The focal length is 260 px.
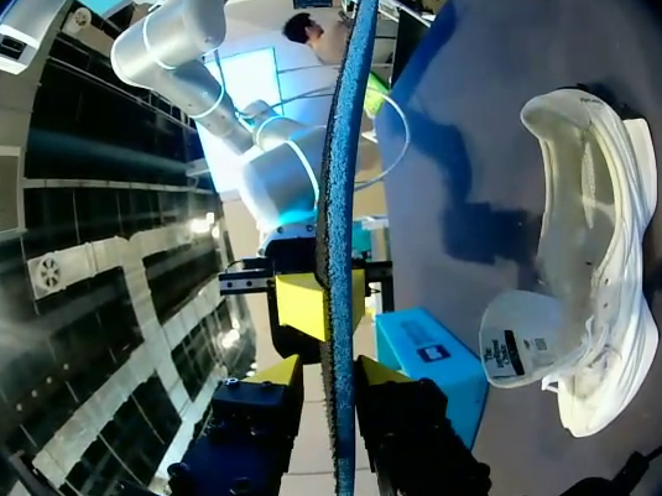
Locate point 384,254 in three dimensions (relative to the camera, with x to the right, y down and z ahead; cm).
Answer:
(36.3, 4.1, 176.3)

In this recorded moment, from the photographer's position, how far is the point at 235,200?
2.219m

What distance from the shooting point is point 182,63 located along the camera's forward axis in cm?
30.2

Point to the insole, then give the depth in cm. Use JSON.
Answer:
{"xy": [337, 324], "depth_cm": 6.6}

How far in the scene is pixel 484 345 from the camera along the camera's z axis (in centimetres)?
13.1

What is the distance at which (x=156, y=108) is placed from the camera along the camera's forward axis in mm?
4492

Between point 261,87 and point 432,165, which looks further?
point 261,87

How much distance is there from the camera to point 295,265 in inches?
7.48

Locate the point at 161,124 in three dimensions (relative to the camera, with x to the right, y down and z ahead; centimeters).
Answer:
(-403.9, -300.9, 479.8)

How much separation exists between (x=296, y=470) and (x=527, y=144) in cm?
232.4

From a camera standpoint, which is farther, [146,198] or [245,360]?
[245,360]

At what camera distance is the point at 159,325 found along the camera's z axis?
176.05 inches

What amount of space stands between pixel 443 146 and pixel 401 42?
0.645 m

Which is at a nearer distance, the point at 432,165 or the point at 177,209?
the point at 432,165

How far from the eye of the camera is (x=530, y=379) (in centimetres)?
10.0

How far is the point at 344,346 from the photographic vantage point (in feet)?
0.218

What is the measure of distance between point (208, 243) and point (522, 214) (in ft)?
24.140

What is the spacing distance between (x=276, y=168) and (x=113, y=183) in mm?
5210
